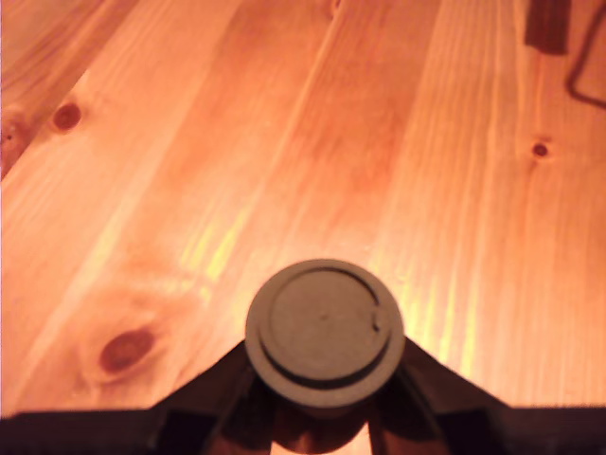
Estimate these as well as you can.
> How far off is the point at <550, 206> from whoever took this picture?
0.156 m
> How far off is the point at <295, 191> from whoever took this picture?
0.160 m
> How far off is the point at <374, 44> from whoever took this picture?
0.196 m
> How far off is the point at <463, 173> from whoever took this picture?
0.163 m
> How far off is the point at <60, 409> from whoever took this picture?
0.124 m
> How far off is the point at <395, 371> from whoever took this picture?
0.091 m
